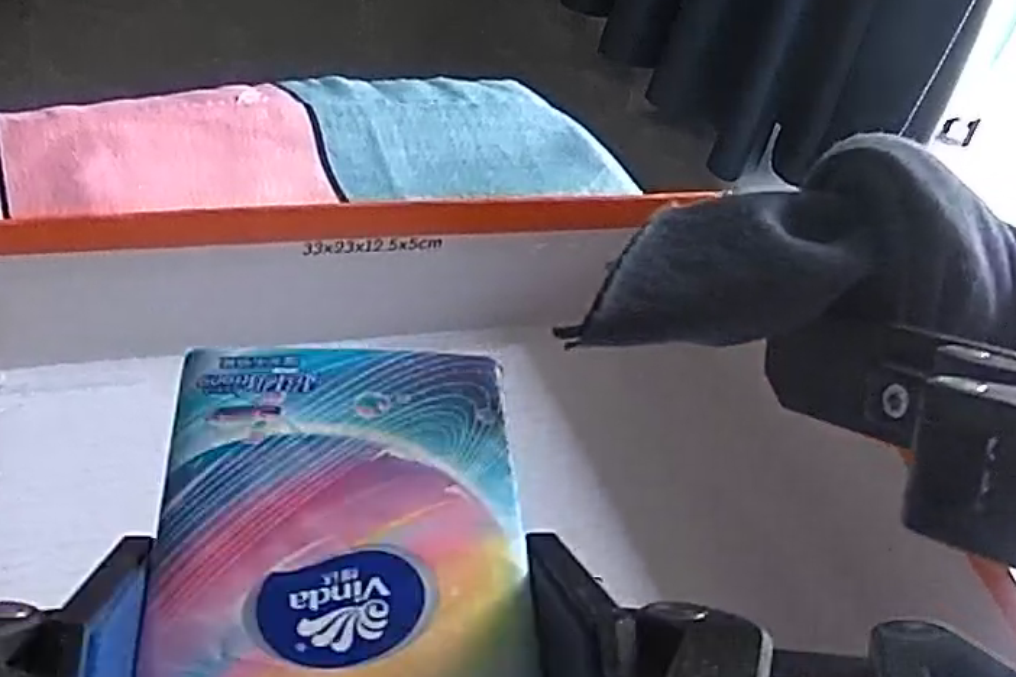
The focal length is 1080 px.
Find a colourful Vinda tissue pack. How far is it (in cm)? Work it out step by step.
Location: (340, 637)
Edge pixels: (149, 588), (527, 588)
Size in the image = 527 - 149 = 378 px
Actual size ≈ 4.2 cm
Depth = focal length × actual size / size in the image = 1080 × 4.2 / 378 = 12.0 cm
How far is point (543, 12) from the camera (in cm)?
136.0
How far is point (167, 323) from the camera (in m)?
0.246
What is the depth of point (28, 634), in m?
0.097
